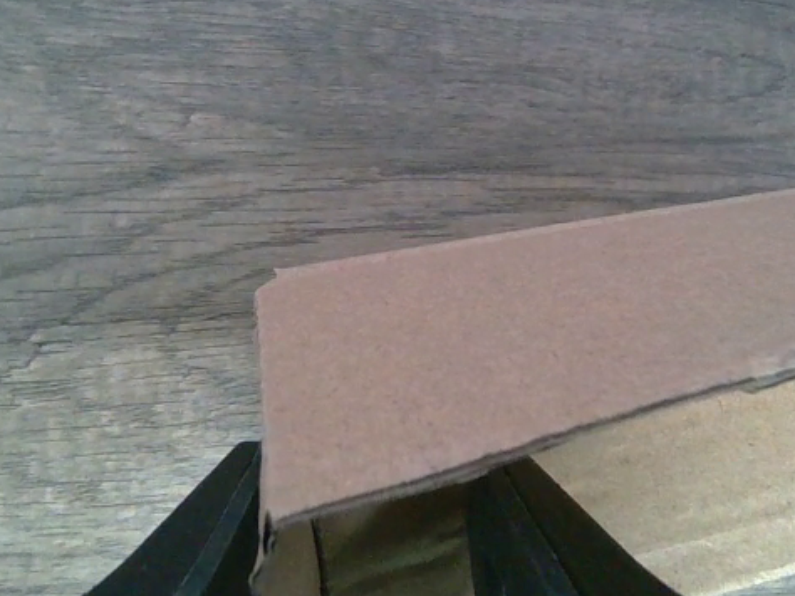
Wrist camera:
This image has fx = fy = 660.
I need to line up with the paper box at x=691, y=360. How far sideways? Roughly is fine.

It comes to 4 centimeters to the right.

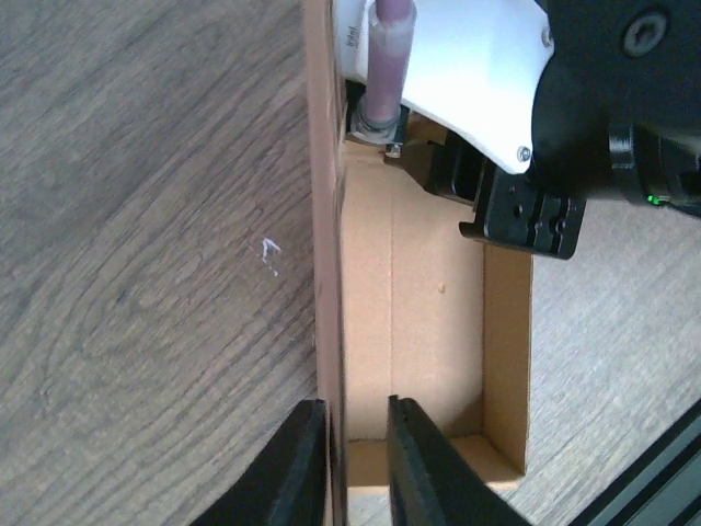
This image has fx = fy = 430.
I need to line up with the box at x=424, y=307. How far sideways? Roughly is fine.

It comes to 4 centimeters to the right.

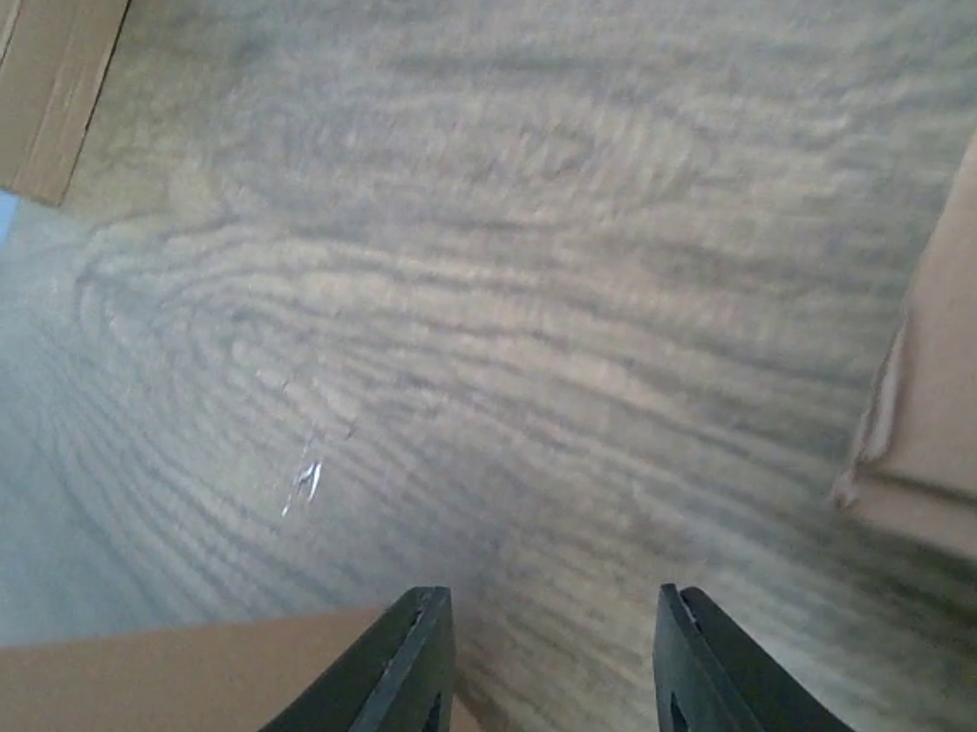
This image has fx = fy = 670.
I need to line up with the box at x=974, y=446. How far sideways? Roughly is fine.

It comes to 5 centimeters to the right.

